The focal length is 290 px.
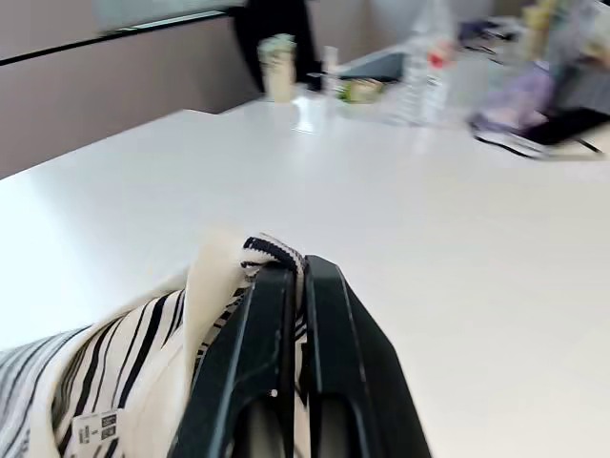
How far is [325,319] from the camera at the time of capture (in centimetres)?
6.5

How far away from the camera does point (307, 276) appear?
0.080 metres

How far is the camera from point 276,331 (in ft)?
0.205

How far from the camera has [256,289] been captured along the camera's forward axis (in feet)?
0.243

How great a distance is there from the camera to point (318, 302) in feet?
0.225

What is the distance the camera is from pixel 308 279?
3.07 inches

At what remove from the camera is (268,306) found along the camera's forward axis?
0.222 feet

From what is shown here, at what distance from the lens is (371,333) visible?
0.206ft
